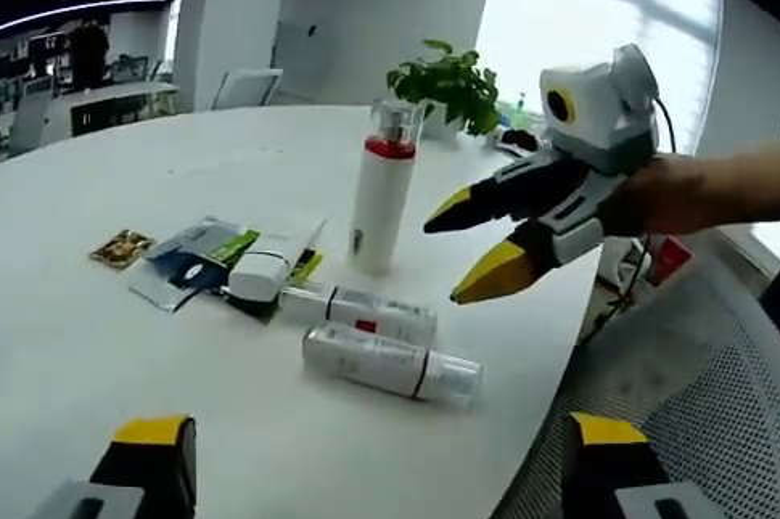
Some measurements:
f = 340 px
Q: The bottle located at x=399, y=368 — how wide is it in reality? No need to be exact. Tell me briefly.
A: About 3 centimetres, judging by the image.
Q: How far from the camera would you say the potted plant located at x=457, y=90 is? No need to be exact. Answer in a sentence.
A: I'd say 91 centimetres.
